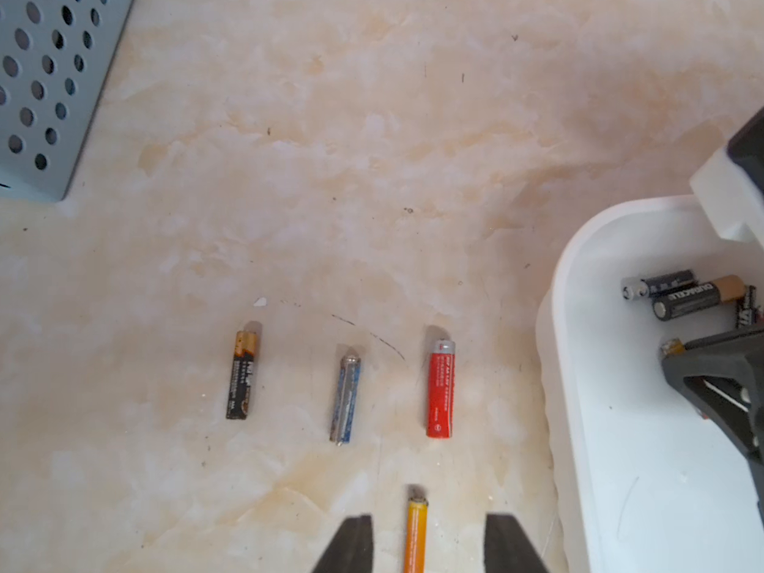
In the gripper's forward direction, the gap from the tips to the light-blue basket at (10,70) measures 16.0 cm.
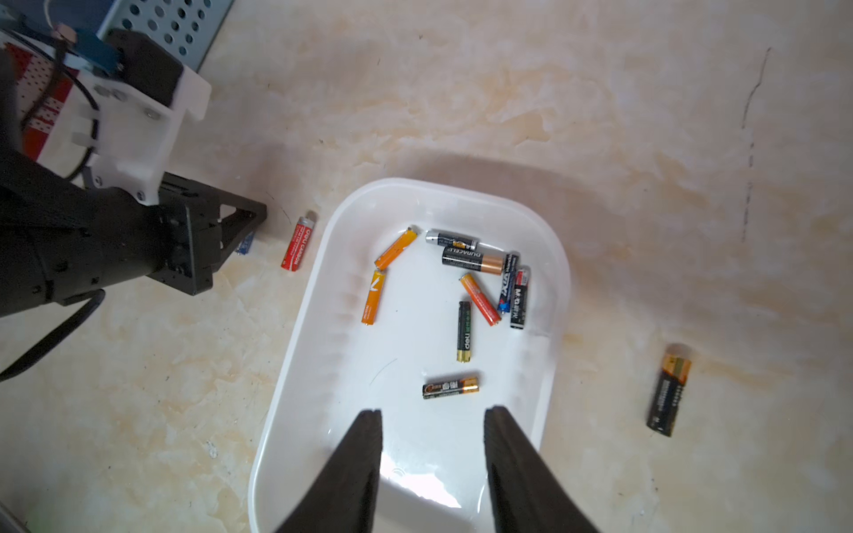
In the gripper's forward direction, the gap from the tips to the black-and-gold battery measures 8.1 cm.
